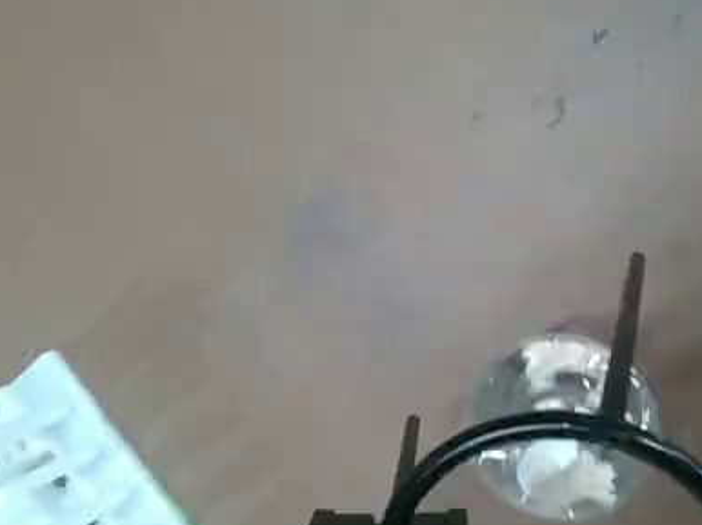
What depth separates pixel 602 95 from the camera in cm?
29.9

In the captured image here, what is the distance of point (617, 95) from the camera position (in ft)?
0.973

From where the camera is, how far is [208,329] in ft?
1.207

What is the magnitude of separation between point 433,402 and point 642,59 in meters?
0.179

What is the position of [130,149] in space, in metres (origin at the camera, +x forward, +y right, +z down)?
(0.375, -0.110, -0.056)

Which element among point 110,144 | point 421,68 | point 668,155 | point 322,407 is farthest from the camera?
point 110,144

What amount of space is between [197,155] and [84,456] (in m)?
0.174

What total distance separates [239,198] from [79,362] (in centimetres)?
13.1

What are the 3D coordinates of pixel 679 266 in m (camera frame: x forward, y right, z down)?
(0.292, 0.142, 0.001)

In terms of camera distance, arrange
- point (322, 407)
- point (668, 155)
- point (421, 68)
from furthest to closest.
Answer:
point (322, 407)
point (421, 68)
point (668, 155)

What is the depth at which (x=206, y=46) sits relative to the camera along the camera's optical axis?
35.8cm

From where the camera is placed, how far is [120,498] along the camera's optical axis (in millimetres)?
386

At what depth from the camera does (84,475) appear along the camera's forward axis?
15.36 inches

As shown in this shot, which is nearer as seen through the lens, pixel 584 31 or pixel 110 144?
pixel 584 31

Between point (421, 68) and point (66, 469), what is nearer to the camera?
point (421, 68)

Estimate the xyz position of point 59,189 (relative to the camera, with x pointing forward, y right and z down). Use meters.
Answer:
(0.390, -0.150, -0.037)

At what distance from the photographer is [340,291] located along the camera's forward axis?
343 mm

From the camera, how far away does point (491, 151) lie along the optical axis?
1.035 feet

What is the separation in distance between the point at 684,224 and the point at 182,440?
0.891 feet

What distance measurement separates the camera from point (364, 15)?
0.331 meters

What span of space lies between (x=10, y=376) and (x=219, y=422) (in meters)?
0.128

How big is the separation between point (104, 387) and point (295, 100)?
7.27 inches

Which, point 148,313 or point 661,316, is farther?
point 148,313
